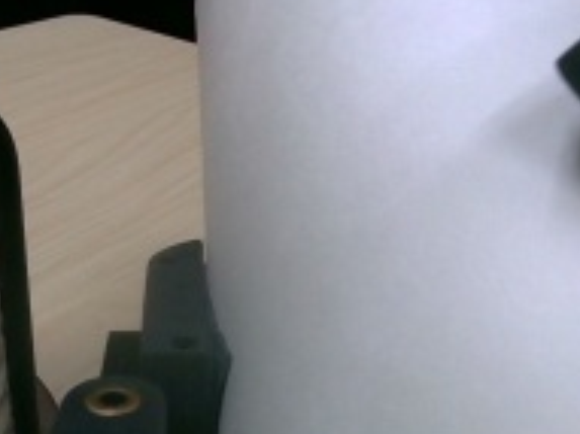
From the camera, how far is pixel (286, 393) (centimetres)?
7.3 centimetres.
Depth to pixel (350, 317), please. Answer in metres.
0.070 metres.
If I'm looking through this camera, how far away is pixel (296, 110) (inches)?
3.4 inches.
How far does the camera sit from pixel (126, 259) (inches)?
11.1 inches.
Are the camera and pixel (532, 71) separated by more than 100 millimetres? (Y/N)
N.
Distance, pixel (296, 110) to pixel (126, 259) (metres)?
0.213 metres.
